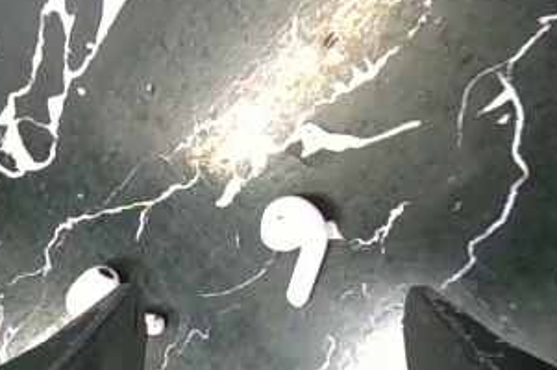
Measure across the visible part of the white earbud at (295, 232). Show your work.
Physical span ≈ 2.6 cm
Edge pixels: (280, 198), (316, 281)
Span in pixels = √((316 - 280)² + (281 - 198)²) = 90 px
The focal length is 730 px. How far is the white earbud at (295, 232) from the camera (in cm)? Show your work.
Depth = focal length · physical span / span in pixels = 730 · 2.6 / 90 = 21.1 cm
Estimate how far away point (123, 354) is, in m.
0.127
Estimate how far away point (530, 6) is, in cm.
17.6
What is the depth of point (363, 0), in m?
0.192
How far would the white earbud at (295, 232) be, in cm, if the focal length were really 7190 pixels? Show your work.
Depth = focal length · physical span / span in pixels = 7190 · 2.6 / 90 = 207.7 cm
